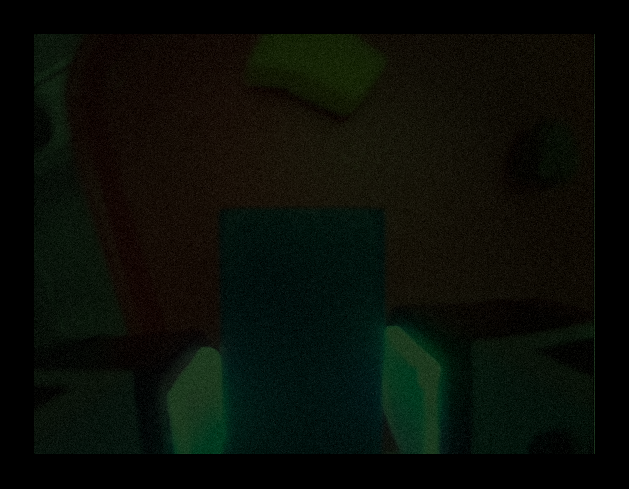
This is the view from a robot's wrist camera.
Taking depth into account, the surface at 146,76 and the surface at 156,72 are 0.6cm apart.
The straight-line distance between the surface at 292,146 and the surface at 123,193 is 10.3cm.
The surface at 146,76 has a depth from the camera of 15.3cm.
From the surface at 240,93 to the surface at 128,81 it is 6.6cm.
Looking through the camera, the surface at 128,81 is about 15.4cm away.
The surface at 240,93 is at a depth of 15.1cm.
